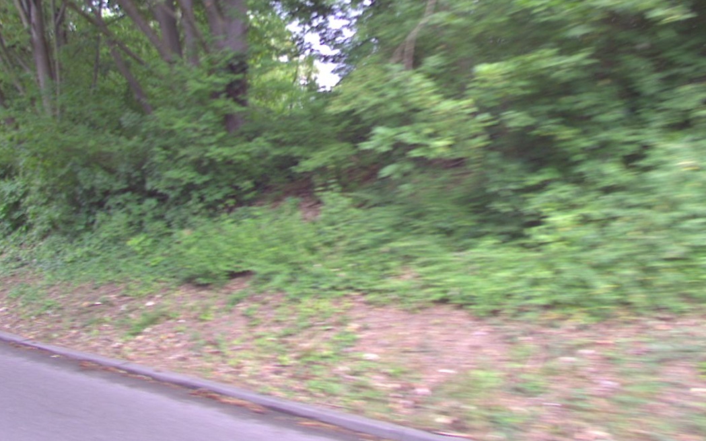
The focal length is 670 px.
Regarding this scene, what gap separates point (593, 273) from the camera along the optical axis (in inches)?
210

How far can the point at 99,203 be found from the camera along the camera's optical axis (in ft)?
34.7

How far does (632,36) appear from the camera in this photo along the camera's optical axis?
5902 millimetres

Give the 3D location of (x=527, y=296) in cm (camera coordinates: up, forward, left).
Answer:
(-58, 543, -135)

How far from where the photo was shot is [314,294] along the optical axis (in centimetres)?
655

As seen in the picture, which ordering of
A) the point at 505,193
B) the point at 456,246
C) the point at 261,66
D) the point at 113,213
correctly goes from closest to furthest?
the point at 456,246 → the point at 505,193 → the point at 261,66 → the point at 113,213

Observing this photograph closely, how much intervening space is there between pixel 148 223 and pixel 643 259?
6.54 meters

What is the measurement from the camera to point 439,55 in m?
7.43

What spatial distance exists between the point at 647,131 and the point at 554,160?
758 millimetres

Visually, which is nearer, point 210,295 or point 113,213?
point 210,295

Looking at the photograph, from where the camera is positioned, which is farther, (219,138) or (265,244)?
(219,138)

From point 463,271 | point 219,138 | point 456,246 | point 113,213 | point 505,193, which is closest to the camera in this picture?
point 463,271

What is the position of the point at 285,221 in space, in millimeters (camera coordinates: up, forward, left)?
(-15, 8362, 852)

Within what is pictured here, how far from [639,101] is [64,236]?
30.2 ft

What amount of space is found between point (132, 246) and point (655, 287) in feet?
21.9

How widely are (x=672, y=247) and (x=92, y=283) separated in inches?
276

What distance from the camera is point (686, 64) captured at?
6.52m

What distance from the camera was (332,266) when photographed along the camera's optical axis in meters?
6.86

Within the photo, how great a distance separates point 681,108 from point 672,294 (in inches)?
70.6

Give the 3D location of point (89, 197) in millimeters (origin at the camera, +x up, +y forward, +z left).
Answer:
(362, 10671, 4333)

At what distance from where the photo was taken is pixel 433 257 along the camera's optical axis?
6286mm

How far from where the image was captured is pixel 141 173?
10398mm

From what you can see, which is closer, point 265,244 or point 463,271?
point 463,271
